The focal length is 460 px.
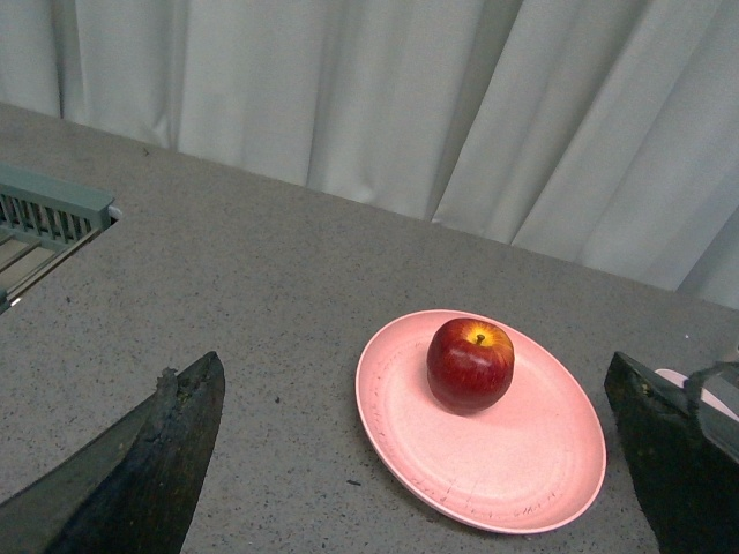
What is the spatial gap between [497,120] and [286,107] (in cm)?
28.5

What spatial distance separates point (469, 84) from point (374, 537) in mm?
527

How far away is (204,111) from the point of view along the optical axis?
668 millimetres

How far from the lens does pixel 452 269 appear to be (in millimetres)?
613

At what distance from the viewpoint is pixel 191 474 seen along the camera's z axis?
0.08 metres

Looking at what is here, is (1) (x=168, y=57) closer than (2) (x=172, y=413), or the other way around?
(2) (x=172, y=413)

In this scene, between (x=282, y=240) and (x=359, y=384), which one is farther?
(x=282, y=240)

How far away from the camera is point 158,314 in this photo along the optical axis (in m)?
0.44

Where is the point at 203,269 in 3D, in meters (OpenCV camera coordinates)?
(-0.183, -0.016, 0.510)

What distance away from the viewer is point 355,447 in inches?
14.77

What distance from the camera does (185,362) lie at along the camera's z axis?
40.6 centimetres

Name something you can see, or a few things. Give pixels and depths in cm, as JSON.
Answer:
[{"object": "grey slatted rack", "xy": [46, 225], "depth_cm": 58.5}, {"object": "apple", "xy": [470, 364], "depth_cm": 37.6}, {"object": "plate", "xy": [520, 463], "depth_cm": 39.0}]

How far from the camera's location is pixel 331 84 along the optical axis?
24.64 inches

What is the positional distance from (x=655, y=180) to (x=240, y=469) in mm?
619

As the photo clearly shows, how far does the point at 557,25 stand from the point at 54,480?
61.8 centimetres

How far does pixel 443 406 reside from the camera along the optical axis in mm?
418

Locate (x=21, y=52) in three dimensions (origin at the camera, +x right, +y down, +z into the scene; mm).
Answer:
(-500, -333, 658)

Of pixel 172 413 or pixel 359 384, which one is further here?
pixel 359 384
